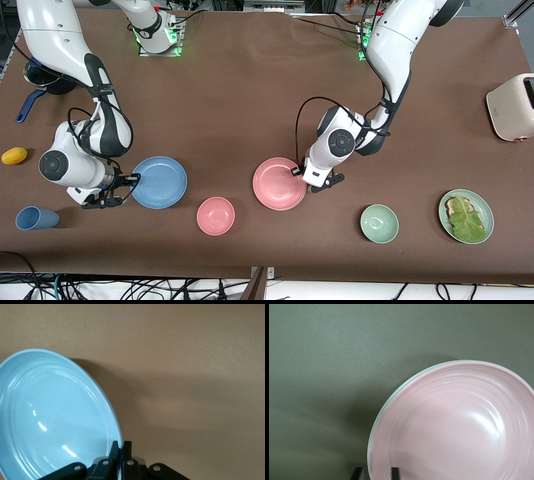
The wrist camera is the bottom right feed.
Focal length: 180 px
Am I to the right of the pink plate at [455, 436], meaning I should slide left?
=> No.
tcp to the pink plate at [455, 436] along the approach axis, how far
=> Roughly 1.8 in.
